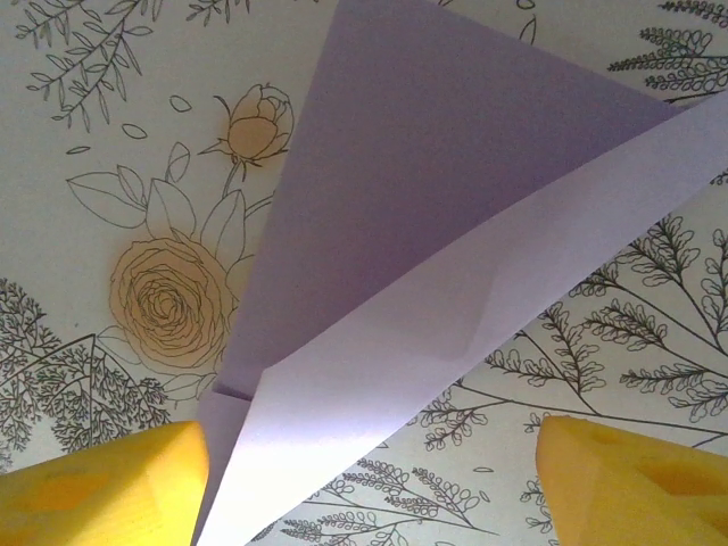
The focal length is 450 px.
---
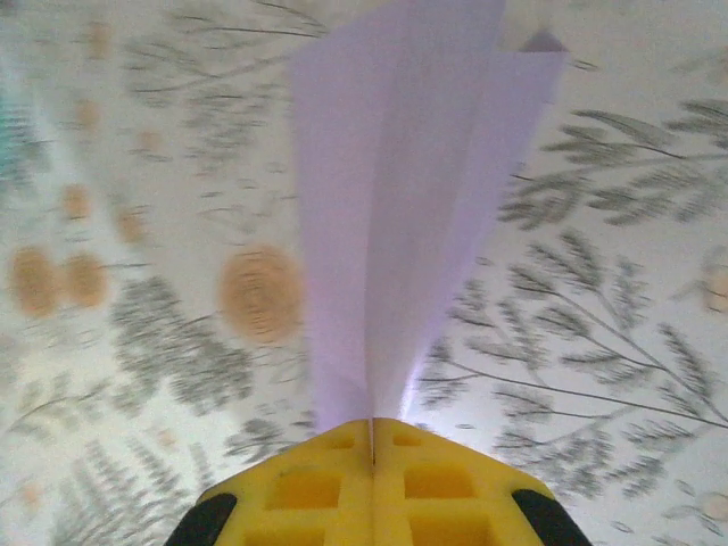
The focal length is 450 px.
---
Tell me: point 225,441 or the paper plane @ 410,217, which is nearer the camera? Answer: the paper plane @ 410,217
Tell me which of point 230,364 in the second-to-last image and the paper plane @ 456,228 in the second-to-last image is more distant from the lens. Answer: point 230,364 in the second-to-last image
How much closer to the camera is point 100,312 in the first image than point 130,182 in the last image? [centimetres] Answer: 7.6 cm
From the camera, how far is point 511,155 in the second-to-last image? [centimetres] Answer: around 9.7 cm
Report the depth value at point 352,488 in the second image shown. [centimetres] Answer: around 6.6 cm
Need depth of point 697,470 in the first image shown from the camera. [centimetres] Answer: around 6.9 cm
